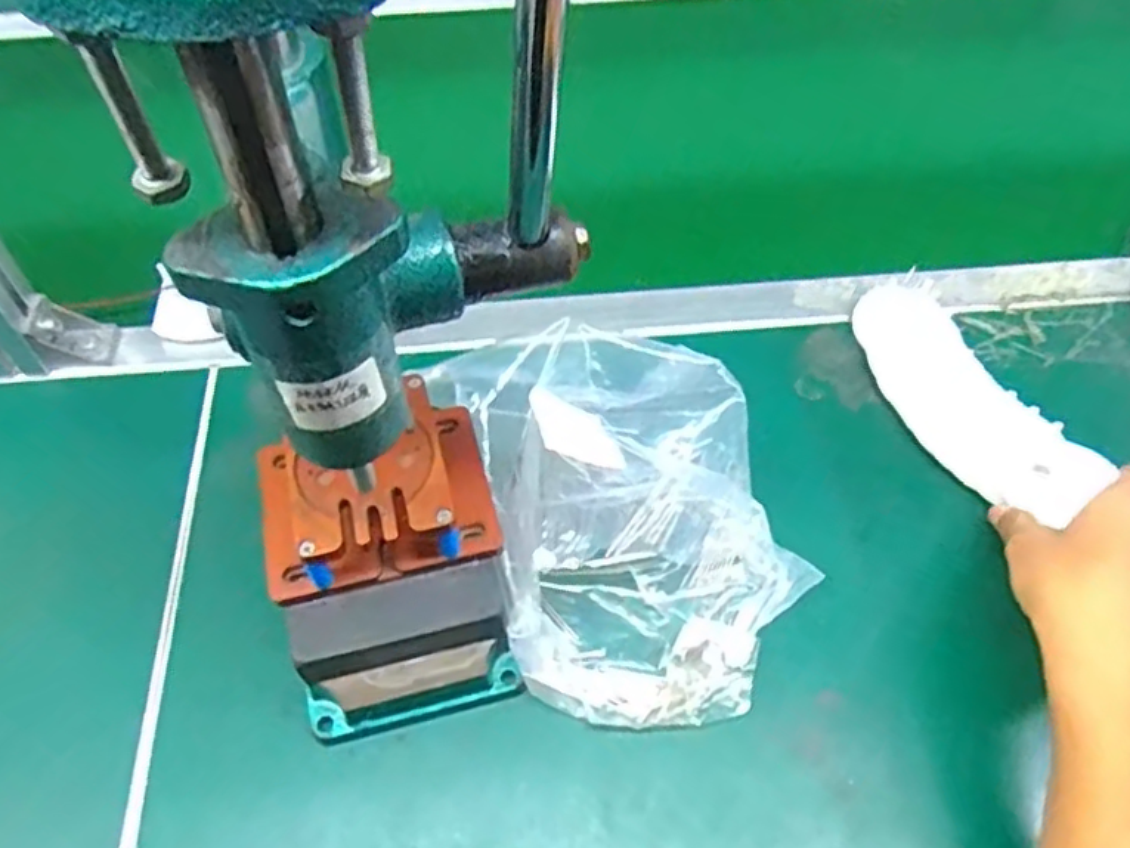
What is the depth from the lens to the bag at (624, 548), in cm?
45.1
